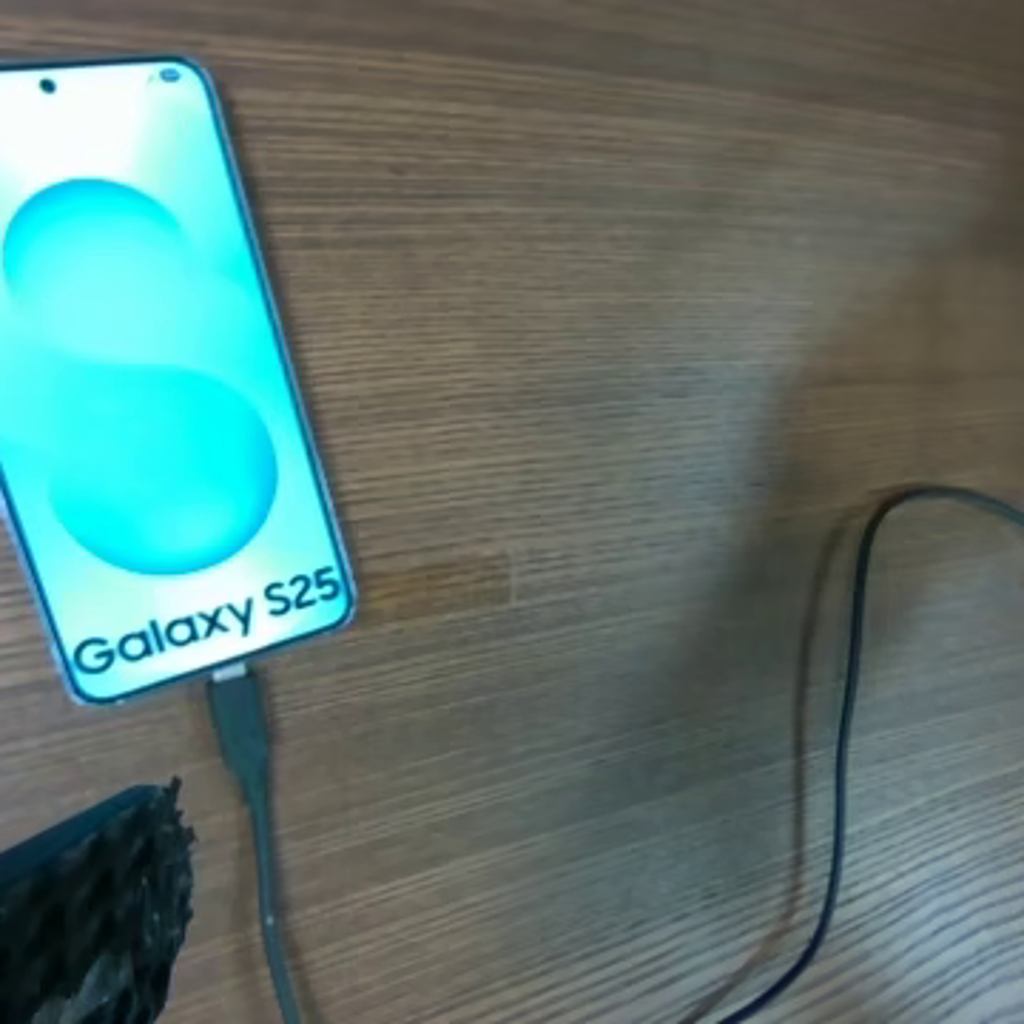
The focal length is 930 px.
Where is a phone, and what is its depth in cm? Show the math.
Location: (58, 172)
Opposite edges: (26, 64), (221, 665)
Span in pixels = sqrt((221 - 26)^2 + (665 - 64)^2) = 632 px
True span: about 14.5 cm
Distance from the camera = focal length * true span / span in pixels = 930 * 14.5 / 632 = 21.3 cm
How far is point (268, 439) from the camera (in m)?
0.234
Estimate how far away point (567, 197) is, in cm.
27.8
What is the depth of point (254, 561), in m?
0.234
